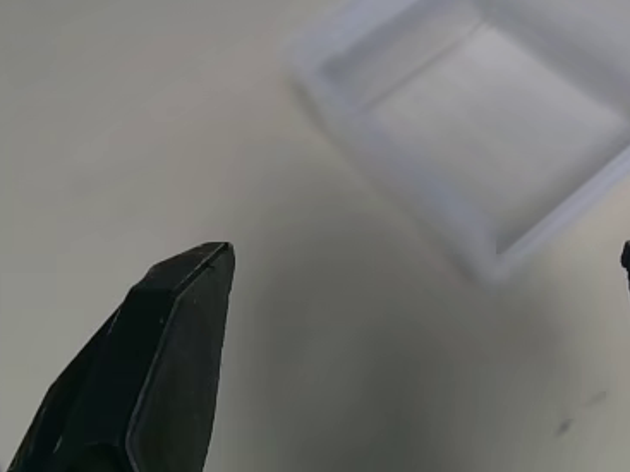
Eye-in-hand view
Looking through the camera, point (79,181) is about 9.2 inches away.
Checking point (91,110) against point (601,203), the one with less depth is point (601,203).
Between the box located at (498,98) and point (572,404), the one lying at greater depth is the box located at (498,98).
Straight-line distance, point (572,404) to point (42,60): 9.0 inches.
